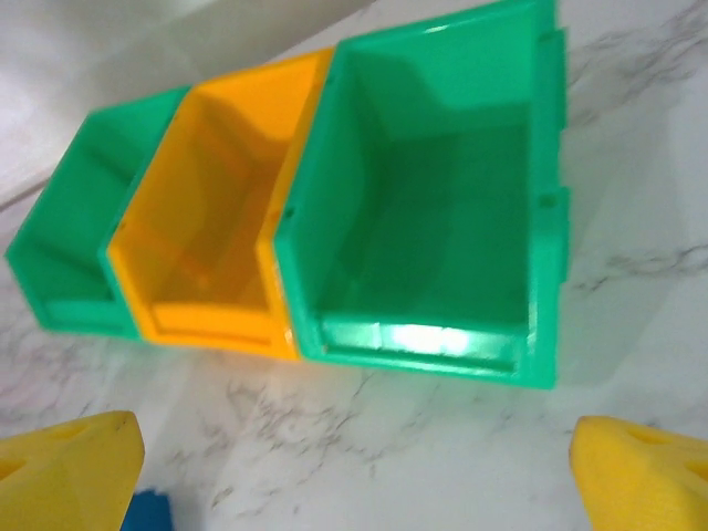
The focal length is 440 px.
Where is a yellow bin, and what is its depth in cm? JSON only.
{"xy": [190, 249], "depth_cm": 29.1}
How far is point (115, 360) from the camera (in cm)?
33.1
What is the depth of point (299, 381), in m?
0.256
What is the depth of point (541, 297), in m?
0.159
